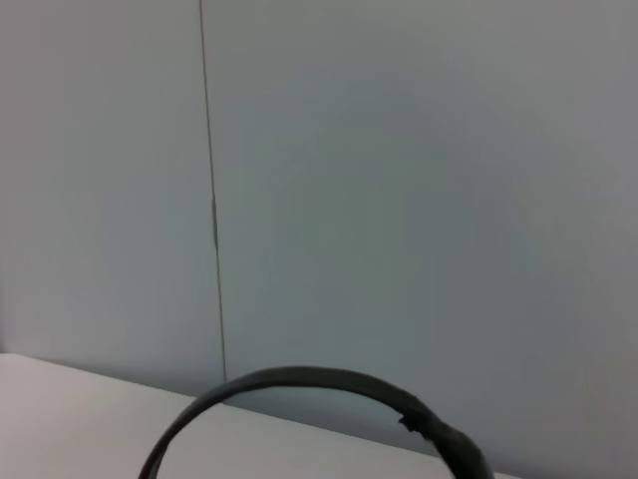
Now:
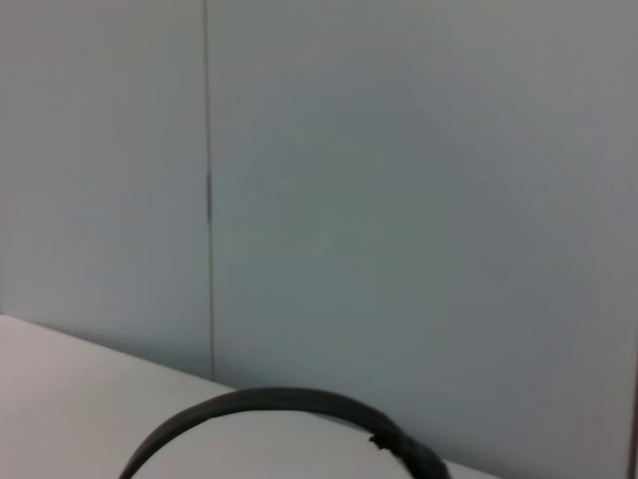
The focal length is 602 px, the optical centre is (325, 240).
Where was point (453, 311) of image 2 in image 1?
[463, 322]
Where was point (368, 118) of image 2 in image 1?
[370, 136]
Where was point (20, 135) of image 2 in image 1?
[19, 170]
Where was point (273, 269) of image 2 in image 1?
[280, 291]
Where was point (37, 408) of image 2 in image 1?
[47, 440]
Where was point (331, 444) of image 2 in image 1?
[348, 462]
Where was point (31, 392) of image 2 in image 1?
[39, 425]
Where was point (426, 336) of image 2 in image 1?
[437, 349]
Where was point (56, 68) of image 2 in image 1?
[56, 103]
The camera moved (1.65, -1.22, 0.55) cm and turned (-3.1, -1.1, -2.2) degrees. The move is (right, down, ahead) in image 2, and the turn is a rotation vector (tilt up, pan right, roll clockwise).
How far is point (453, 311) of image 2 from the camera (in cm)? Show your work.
In image 1: (463, 322)
Lens distortion: small
Corrected for the turn = (463, 322) rotated by (3.1, 1.1, 2.2) degrees = (472, 295)
Disparity in x = 472 - 453 = 19 px
Pixels from centre = 472 - 325 = 147 px
Depth = (focal length × move right - pixels from centre × move ahead) / disparity = (602 × 1.65 - 147 × 0.55) / 19 = (993.3 - 80.85) / 19 = 912.45 / 19 = 48.0 cm
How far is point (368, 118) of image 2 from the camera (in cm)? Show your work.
In image 1: (370, 136)
Lens distortion: small
Corrected for the turn = (370, 136) rotated by (3.1, 1.1, 2.2) degrees = (387, 104)
Disparity in x = 387 - 368 = 19 px
Pixels from centre = 387 - 325 = 62 px
Depth = (focal length × move right - pixels from centre × move ahead) / disparity = (602 × 1.65 - 62 × 0.55) / 19 = (993.3 - 34.1) / 19 = 959.2 / 19 = 50.5 cm
